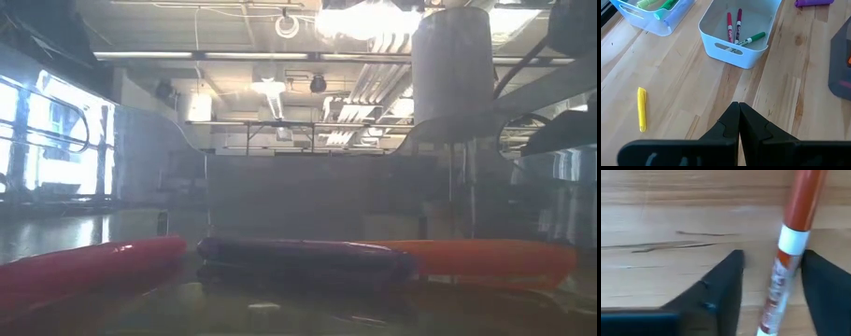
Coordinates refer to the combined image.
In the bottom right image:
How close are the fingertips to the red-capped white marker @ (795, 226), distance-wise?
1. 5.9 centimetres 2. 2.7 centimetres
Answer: 2.
